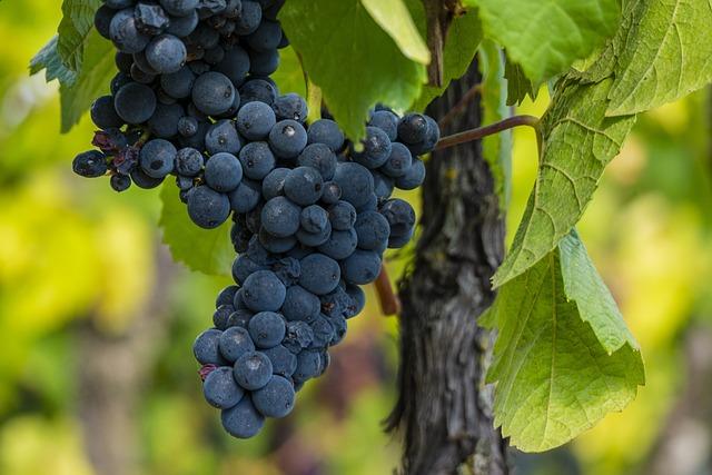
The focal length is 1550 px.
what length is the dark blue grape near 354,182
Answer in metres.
approximately 0.016 m
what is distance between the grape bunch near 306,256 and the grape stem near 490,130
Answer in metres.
approximately 0.120 m
